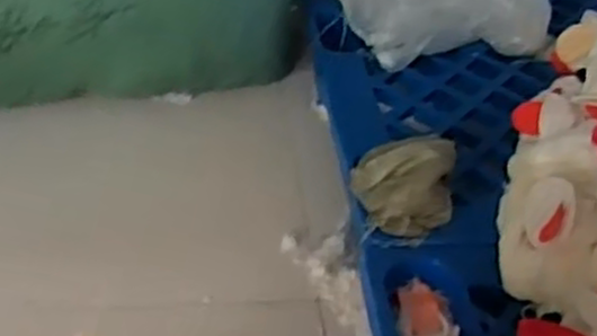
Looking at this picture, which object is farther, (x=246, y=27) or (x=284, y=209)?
(x=246, y=27)

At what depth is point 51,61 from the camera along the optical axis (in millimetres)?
1494

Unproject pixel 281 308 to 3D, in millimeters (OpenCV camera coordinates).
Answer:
(-25, 209, 1306)

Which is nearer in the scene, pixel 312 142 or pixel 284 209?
pixel 284 209

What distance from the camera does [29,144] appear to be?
1539 millimetres

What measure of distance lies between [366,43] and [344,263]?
1.469ft

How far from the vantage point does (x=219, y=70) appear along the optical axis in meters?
1.642

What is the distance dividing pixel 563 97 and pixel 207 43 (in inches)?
25.36

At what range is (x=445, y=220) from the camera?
1268mm

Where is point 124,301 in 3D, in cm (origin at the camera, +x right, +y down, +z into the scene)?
(-24.8, 19.3, 128.8)

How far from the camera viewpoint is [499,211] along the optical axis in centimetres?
129.5

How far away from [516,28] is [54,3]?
0.852 m

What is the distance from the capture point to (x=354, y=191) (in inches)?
51.30

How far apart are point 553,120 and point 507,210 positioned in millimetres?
186

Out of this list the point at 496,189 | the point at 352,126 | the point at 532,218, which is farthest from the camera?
the point at 352,126

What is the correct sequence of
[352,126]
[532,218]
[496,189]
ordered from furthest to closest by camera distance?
[352,126] → [496,189] → [532,218]

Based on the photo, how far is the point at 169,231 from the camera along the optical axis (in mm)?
1406

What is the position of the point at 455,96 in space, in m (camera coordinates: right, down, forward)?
(0.292, -0.134, 1.599)

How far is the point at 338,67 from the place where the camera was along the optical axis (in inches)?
65.06

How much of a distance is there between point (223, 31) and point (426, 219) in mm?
578

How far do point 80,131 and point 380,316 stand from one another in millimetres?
702

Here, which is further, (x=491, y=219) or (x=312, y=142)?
(x=312, y=142)

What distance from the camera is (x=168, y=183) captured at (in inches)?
58.91
